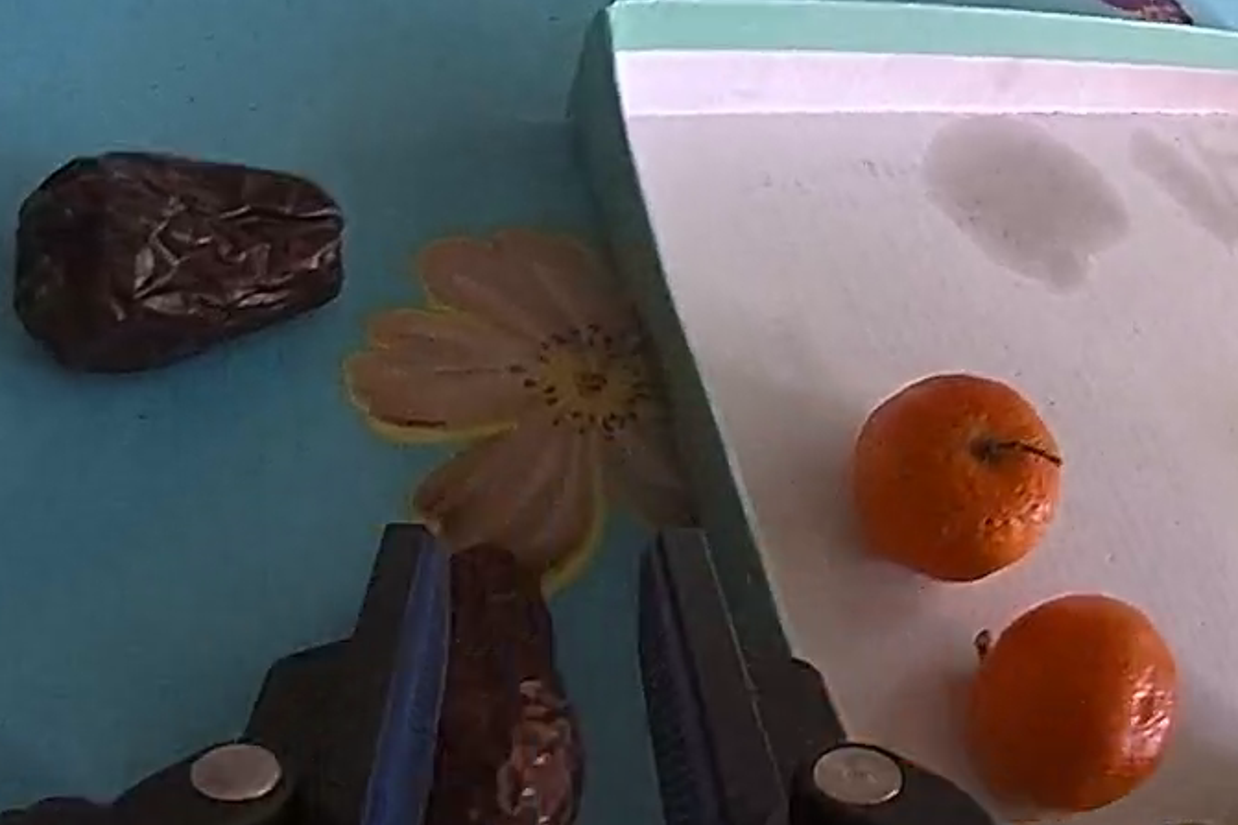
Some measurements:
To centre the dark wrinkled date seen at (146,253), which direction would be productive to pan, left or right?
left
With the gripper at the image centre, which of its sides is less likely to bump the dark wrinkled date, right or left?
right
